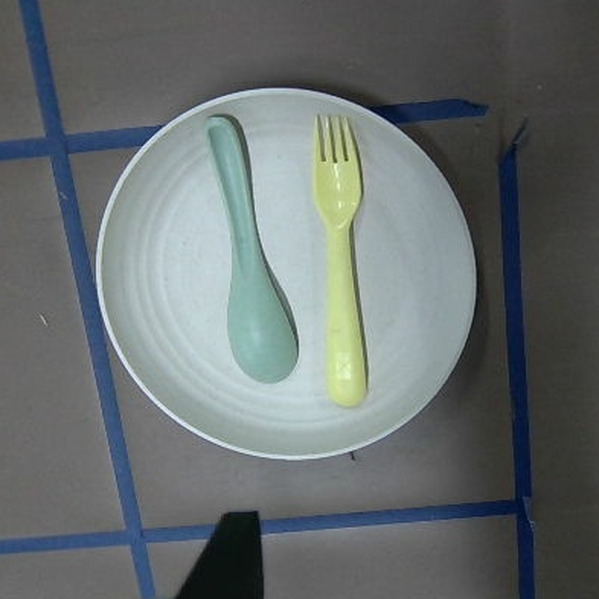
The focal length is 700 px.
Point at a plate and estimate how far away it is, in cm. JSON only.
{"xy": [163, 243], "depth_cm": 36.4}
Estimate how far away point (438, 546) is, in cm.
41.9
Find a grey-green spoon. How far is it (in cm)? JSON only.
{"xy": [258, 319], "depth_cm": 37.2}
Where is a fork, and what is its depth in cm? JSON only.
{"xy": [336, 186], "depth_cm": 35.7}
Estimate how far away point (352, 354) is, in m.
0.38
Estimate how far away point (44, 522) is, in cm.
40.1
